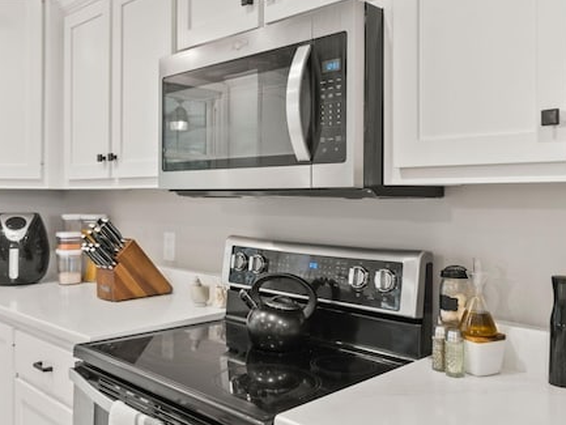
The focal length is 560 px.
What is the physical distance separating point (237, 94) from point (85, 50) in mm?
1101

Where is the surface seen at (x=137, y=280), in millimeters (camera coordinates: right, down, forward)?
(-576, 269, 2214)

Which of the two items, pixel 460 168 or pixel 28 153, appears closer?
pixel 460 168

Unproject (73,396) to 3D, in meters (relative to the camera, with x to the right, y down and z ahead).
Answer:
(-0.60, 0.52, 1.60)

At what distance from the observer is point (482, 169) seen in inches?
46.5

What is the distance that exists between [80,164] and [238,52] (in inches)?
45.0

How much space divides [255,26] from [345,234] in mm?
681

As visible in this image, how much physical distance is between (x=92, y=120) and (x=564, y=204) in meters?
1.78

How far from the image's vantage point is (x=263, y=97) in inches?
58.9

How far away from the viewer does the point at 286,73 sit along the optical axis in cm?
143

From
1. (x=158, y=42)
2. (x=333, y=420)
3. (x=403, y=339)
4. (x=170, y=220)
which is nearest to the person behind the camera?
(x=333, y=420)

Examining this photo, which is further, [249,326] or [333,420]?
[249,326]

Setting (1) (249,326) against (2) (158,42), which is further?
(2) (158,42)

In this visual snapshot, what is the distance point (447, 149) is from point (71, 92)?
181 centimetres

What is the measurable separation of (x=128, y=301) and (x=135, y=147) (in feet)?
1.96

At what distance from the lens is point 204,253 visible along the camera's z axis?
2271 mm

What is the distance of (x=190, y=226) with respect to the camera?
2328mm

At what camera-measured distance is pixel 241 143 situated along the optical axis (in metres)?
1.56

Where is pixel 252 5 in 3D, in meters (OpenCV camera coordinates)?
(-0.09, -0.60, 1.61)

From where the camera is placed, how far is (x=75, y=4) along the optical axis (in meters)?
2.38

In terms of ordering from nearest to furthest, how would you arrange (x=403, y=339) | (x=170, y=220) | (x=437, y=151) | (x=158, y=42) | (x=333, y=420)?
(x=333, y=420) < (x=437, y=151) < (x=403, y=339) < (x=158, y=42) < (x=170, y=220)

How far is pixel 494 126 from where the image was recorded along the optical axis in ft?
3.78

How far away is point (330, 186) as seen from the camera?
1329 millimetres
